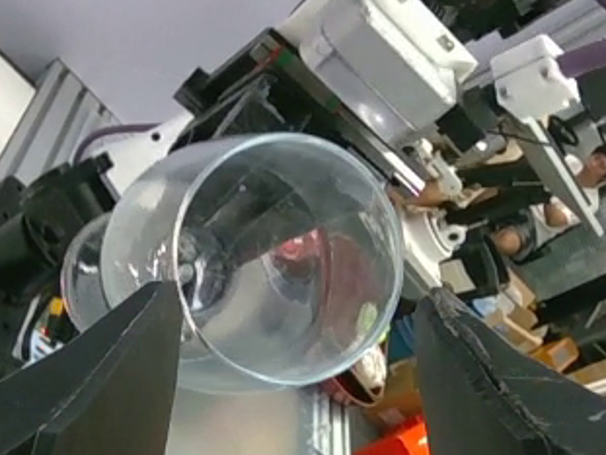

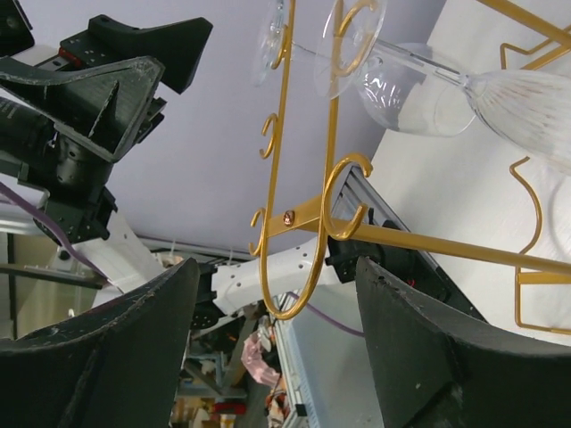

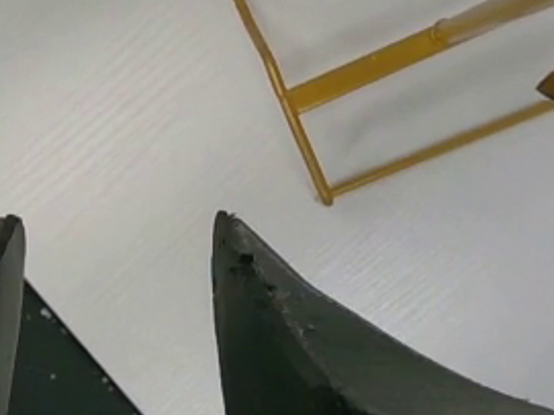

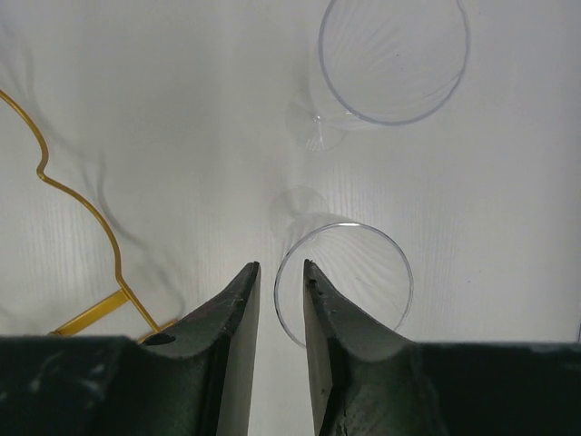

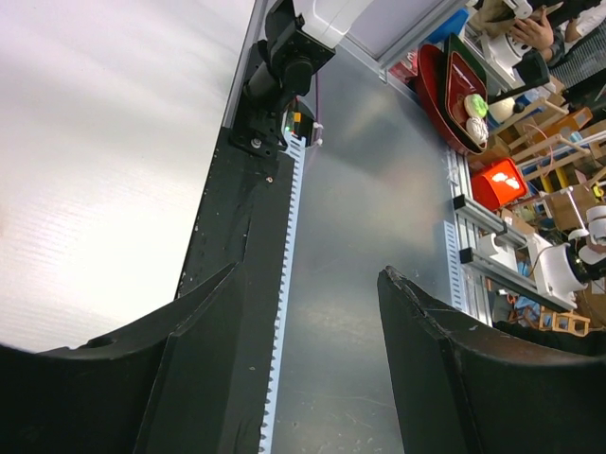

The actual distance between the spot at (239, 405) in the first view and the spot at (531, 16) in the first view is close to 0.61 m.
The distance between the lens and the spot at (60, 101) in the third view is 0.40 m.
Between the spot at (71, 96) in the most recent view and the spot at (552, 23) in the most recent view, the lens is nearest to the spot at (71, 96) in the most recent view.
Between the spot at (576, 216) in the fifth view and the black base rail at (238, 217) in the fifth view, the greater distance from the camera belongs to the spot at (576, 216) in the fifth view.
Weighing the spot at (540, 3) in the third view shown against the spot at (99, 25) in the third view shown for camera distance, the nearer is the spot at (540, 3) in the third view shown.
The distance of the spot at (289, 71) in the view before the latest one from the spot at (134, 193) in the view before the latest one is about 0.18 m.
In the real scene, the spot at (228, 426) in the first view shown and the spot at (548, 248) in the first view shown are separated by 4.75 m, point to point.
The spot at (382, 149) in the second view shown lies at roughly 0.72 m from the camera.
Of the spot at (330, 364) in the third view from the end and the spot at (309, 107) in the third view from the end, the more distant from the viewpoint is the spot at (309, 107) in the third view from the end.
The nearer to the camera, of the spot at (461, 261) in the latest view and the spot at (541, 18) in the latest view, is the spot at (461, 261) in the latest view.
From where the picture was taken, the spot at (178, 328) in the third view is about 0.41 m away.
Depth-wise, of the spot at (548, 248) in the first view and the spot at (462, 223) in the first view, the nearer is the spot at (462, 223) in the first view.
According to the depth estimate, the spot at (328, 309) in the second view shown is 0.81 m from the camera.
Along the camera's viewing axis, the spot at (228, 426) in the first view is 0.82 m out.
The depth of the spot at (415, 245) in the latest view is 0.64 m.
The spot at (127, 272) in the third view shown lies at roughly 0.41 m from the camera.
